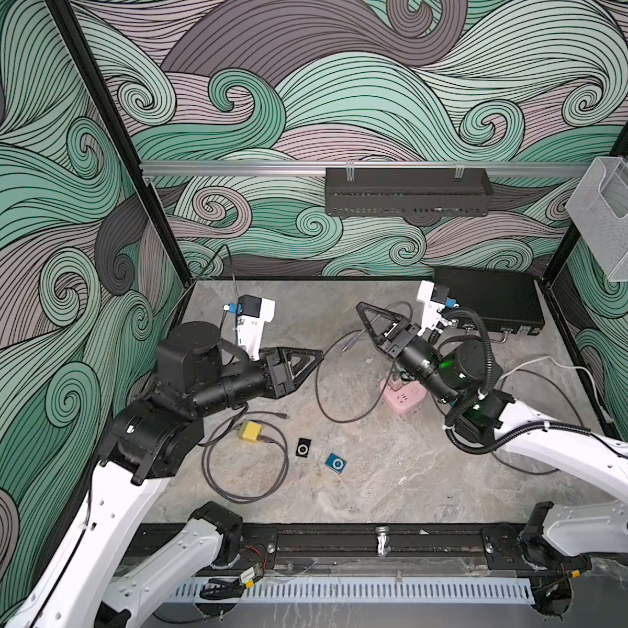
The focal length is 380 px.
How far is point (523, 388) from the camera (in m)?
0.989
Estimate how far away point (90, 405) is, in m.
0.829
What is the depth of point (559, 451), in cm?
48.0
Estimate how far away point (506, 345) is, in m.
1.070
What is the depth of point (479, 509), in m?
0.798
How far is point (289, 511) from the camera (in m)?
0.797
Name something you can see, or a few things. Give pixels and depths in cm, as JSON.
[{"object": "blue mp3 player", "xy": [335, 462], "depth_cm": 85.2}, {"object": "black mp3 player", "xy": [303, 448], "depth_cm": 87.3}, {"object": "white power strip cord", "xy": [535, 360], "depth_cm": 96.8}, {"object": "yellow charger adapter", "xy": [247, 428], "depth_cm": 89.4}]
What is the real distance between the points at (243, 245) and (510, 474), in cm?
94.1
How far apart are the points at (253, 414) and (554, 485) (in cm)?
70.5
